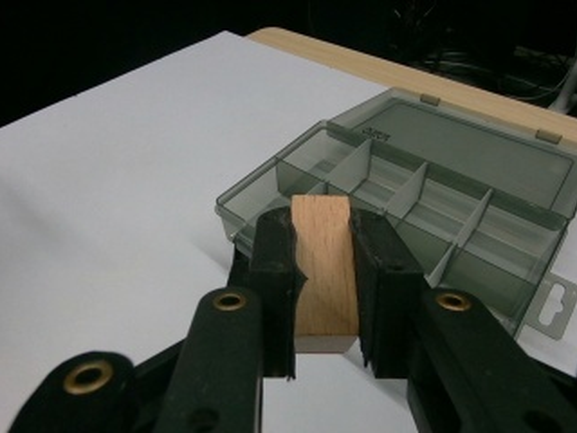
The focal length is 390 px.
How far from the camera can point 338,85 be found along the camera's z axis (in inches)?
18.07

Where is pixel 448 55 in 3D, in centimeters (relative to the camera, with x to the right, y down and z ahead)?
(76.5, -77.5, 187.6)

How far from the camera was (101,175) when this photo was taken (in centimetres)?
36.4

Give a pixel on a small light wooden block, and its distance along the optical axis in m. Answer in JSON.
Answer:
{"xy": [325, 260], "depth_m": 0.084}

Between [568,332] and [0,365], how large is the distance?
35.0 cm

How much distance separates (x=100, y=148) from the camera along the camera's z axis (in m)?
0.393

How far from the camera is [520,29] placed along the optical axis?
4.645 ft

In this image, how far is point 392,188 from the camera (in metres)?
0.329

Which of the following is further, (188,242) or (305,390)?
(188,242)

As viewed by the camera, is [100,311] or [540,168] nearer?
[100,311]

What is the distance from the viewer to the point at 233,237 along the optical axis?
0.953ft

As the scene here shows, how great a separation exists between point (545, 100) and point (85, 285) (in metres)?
1.837

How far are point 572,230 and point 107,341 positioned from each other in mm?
340

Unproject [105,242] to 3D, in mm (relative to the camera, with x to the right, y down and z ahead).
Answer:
(-144, 21, 306)

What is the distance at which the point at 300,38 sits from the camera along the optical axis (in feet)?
1.976

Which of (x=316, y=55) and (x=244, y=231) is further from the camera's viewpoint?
(x=316, y=55)

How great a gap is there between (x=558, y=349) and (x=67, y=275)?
329 mm

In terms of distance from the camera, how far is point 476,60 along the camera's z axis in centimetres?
172.1
